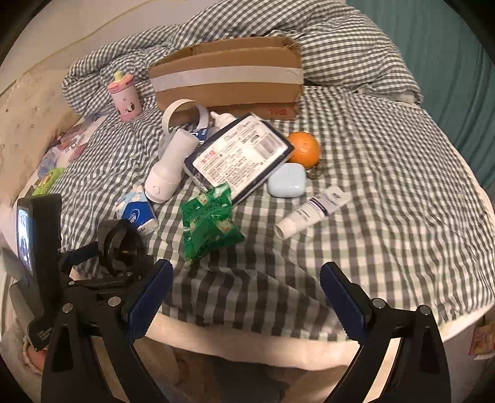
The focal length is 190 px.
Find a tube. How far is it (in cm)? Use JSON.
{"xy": [313, 211], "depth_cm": 20.5}
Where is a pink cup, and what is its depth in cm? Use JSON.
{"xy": [126, 96], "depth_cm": 39.1}
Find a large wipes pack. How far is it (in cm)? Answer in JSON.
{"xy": [242, 155], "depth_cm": 21.6}
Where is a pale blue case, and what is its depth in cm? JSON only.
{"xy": [286, 184], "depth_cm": 22.2}
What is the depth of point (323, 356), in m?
0.125
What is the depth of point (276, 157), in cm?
22.3
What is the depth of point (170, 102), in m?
0.299
